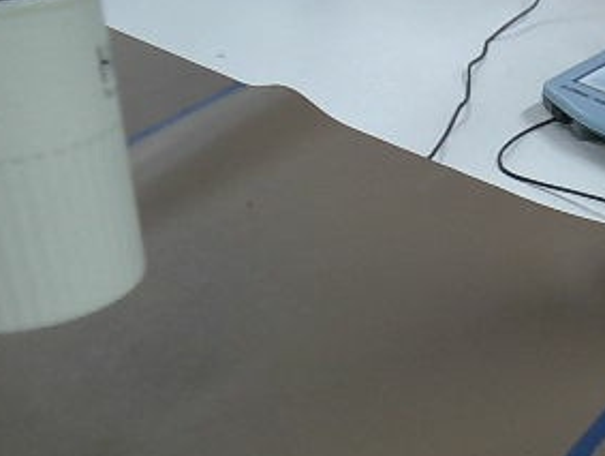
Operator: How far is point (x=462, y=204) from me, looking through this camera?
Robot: ~0.638 metres.
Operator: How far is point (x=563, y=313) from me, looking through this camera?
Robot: ~0.541 metres.
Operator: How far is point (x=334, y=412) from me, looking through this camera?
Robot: ~0.492 metres.
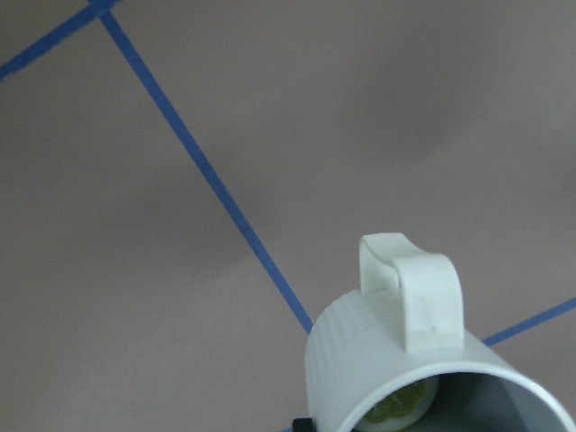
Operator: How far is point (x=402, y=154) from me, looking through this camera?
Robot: ~0.327 metres.
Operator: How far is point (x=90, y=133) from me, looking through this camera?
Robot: ~0.323 metres.
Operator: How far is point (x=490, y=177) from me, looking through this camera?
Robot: ~0.332 metres.
